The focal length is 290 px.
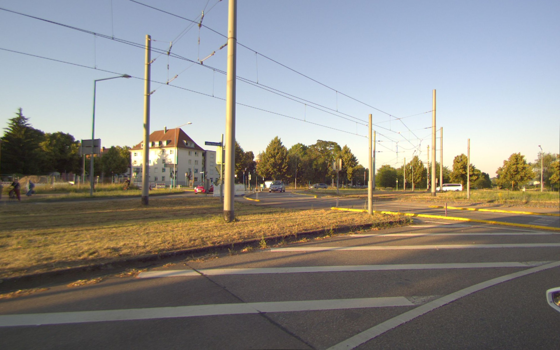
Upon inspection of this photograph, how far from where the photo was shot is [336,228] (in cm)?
760

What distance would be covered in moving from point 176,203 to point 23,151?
3295 inches

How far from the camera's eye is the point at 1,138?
207 ft

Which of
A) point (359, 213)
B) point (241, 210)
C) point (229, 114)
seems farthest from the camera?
point (241, 210)

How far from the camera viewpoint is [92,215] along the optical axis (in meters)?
10.2

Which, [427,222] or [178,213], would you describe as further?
[178,213]

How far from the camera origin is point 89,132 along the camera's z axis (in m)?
23.9

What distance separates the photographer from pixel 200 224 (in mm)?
7597

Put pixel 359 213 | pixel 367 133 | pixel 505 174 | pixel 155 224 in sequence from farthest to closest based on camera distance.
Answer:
1. pixel 505 174
2. pixel 367 133
3. pixel 359 213
4. pixel 155 224

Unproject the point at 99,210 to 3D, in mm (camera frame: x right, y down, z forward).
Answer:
(-7543, 1307, 11836)

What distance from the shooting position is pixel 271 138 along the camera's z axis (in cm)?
6994

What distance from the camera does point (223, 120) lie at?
892 centimetres

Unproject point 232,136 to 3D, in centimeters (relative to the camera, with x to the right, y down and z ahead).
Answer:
(-152, -121, 886)

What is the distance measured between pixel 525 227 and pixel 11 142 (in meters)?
98.5

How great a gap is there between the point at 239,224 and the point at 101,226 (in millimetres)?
3813

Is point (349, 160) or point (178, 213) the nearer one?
point (178, 213)

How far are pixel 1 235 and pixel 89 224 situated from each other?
1.90m

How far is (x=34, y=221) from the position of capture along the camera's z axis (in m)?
8.89

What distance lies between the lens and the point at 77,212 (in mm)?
11040

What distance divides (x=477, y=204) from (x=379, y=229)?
10964 mm

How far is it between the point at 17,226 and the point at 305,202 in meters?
12.2

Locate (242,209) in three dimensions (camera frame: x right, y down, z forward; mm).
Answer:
(-1671, 1338, 12241)
